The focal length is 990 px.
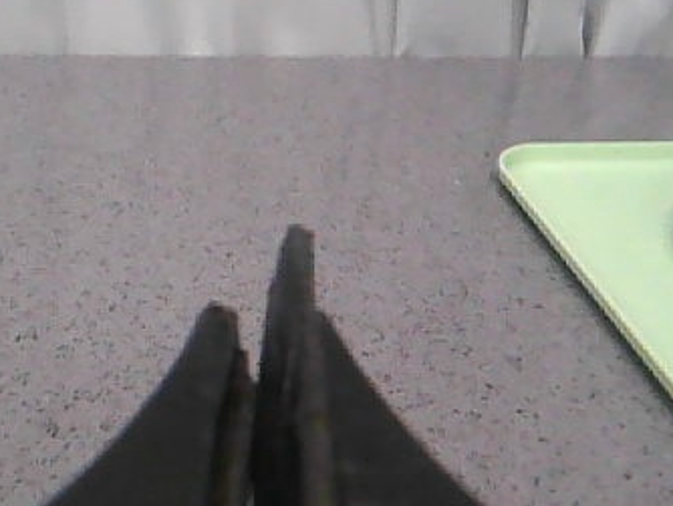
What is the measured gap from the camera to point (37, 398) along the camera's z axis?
1.294 feet

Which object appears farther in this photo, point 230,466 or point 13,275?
point 13,275

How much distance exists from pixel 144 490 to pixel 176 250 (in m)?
0.429

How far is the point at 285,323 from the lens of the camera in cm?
11.9

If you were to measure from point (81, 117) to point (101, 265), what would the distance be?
0.195 metres

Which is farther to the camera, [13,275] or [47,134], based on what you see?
[47,134]

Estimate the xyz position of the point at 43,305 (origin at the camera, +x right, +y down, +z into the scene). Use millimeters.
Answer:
(-135, 24, 451)

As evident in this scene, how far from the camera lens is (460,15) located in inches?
31.25

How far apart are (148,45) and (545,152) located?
328 mm

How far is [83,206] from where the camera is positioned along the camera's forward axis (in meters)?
0.537

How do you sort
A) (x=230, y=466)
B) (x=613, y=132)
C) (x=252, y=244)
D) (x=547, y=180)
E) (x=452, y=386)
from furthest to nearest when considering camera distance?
(x=613, y=132) > (x=547, y=180) > (x=252, y=244) > (x=452, y=386) > (x=230, y=466)

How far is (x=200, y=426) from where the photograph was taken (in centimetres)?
9.2

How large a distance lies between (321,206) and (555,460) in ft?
0.712

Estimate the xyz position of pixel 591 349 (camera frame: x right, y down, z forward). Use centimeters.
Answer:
(11.3, 4.2, 45.7)

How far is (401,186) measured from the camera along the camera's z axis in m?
0.590

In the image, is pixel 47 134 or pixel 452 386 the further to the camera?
pixel 47 134

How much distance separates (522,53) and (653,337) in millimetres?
415

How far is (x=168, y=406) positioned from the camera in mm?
97

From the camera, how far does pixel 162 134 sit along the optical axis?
0.632 meters

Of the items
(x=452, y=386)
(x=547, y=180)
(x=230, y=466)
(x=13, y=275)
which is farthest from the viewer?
(x=547, y=180)

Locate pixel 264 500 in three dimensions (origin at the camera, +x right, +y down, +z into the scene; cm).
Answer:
(-0.8, 2.5, 10.5)

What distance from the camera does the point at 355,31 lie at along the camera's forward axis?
78.8 centimetres

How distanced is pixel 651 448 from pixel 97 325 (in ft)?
0.770
